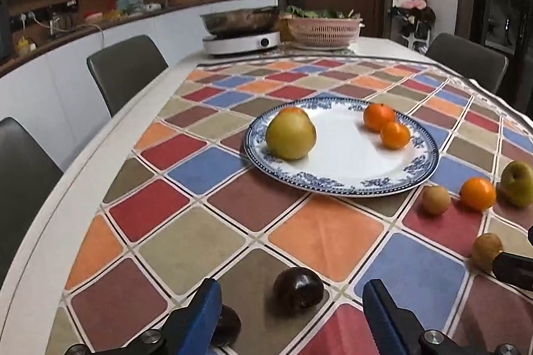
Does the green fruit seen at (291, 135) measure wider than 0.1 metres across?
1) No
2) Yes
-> 1) No
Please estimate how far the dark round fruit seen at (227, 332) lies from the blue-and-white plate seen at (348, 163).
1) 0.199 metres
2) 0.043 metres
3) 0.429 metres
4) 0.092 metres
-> 1) 0.199 metres
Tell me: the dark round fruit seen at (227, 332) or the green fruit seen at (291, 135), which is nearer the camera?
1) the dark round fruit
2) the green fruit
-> 1) the dark round fruit
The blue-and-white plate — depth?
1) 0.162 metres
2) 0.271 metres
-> 2) 0.271 metres
